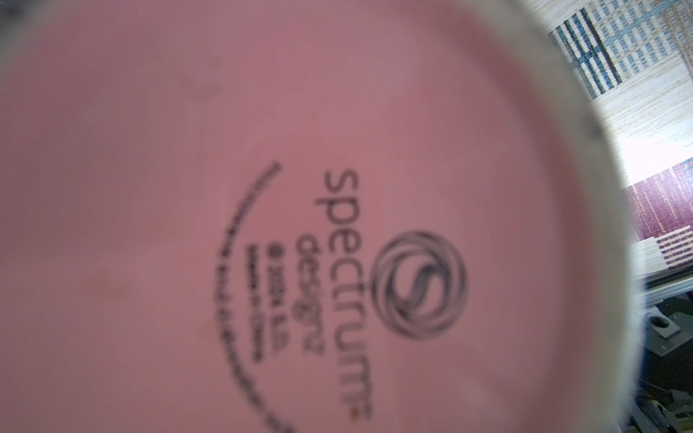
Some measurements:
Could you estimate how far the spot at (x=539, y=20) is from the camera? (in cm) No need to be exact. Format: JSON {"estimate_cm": 49}
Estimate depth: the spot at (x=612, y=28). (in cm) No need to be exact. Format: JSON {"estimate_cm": 47}
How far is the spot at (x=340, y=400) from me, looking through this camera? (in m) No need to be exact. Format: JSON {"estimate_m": 0.07}
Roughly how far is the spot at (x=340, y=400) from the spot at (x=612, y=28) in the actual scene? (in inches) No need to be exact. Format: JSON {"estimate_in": 30}
